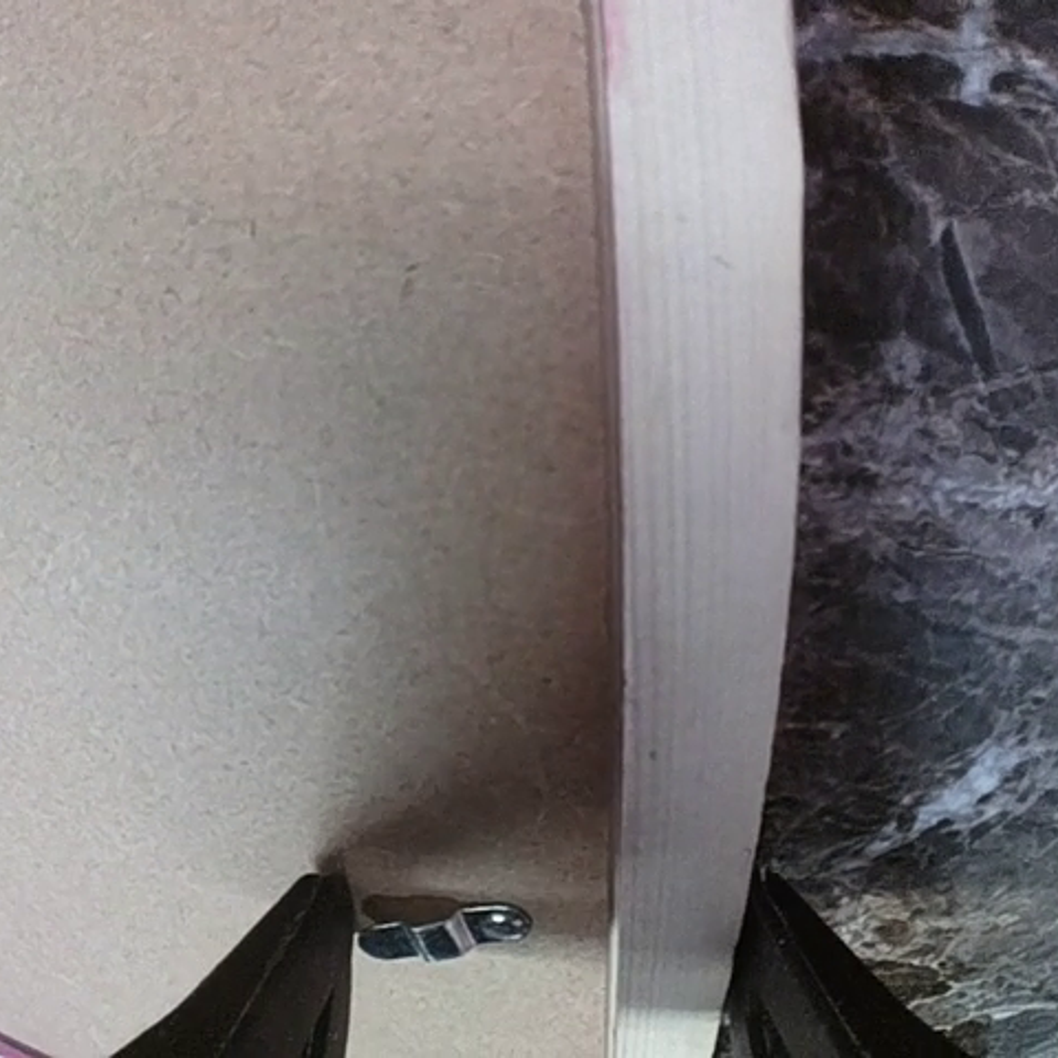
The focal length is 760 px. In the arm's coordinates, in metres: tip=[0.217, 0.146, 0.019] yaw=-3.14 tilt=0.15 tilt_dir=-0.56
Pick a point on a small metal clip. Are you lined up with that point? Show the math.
Small metal clip: at (448, 937)
Spot straight below the gripper: (544, 889)
Error right in the picture ≈ -0.014 m
Error up in the picture ≈ -0.010 m
Picture right, in the arm's axes = (cos(yaw), sin(yaw)) = (cos(-3.14), sin(-3.14)) = (-1.000, -0.002)
Picture up, in the arm's axes = (-sin(yaw), cos(yaw)) = (0.002, -1.000)
Move = error right × picture right + error up × picture up = -0.014 × (-1.000, -0.002) + (-0.010) × (0.002, -1.000) = (0.014, 0.010) m
Target = tip + move = (0.217, 0.146) + (0.014, 0.010) = (0.231, 0.156) m
Distance to move = √(0.014² + 0.010²) = 0.017 m
Lined up (within 0.02 m)? 0.017 < 0.02, so yes
